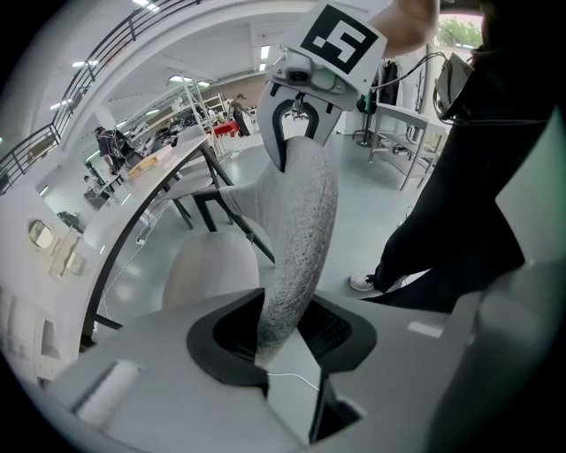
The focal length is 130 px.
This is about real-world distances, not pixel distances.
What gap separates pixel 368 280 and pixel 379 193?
962 mm

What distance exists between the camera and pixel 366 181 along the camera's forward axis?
130.7 centimetres

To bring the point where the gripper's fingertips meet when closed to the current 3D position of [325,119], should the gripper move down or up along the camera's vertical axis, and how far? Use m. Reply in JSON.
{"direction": "up", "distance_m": 0.178}

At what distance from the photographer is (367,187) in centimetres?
124.8

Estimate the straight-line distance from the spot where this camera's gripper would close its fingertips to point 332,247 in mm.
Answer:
918

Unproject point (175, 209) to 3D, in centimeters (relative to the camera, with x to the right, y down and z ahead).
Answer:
(-139.7, -18.2, 153.2)

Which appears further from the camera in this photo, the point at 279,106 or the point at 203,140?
the point at 203,140

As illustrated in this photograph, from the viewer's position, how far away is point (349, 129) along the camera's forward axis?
2191mm

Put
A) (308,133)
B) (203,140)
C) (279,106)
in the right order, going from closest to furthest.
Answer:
(279,106)
(308,133)
(203,140)

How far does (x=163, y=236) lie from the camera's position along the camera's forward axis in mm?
1245

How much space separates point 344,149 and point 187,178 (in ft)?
7.280

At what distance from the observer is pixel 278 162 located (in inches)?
6.58

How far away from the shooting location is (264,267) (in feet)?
2.943

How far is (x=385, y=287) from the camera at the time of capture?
1.807 ft

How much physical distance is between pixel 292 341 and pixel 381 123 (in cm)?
233.8

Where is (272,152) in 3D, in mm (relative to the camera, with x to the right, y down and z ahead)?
(-8, -90, 159)

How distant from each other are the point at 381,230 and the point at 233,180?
5.771 feet

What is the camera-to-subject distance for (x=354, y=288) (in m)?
0.726

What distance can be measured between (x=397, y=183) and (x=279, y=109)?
70.33 inches

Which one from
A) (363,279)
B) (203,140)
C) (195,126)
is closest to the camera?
(203,140)

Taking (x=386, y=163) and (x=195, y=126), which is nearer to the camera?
(x=195, y=126)

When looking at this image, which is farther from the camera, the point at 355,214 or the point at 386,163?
the point at 386,163

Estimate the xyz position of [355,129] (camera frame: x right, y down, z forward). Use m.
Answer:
(1.538, -1.887, 2.151)

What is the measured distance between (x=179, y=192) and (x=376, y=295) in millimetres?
1524

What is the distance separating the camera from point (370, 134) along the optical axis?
2032 mm

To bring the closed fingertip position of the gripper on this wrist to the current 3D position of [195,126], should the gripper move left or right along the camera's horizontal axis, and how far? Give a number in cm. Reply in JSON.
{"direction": "left", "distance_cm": 71.9}

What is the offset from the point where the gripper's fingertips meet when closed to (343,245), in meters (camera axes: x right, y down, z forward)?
(0.469, 0.115, 0.809)
